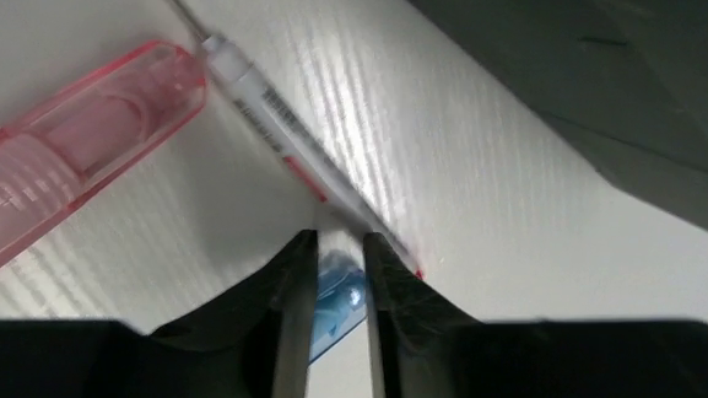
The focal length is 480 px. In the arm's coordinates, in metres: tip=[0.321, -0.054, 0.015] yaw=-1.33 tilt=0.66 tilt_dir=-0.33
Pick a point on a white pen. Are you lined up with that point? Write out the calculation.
White pen: at (261, 106)
Going straight down, the gripper lands at: (331, 228)
Offset right in the image ≈ -0.021 m
Offset up in the image ≈ 0.042 m
Image right, in the arm's axes = (cos(yaw), sin(yaw)) = (cos(-1.33), sin(-1.33)) = (0.238, -0.971)
Image up, in the arm's axes = (-sin(yaw), cos(yaw)) = (0.971, 0.238)
Move = offset right × image right + offset up × image up = -0.021 × (0.238, -0.971) + 0.042 × (0.971, 0.238) = (0.036, 0.030) m
Goal = tip + move = (0.321, -0.054) + (0.036, 0.030) = (0.357, -0.024) m
Length of the move = √(0.036² + 0.030²) = 0.047 m
Lined up (within 0.02 m)? 0.047 ≥ 0.02, so no
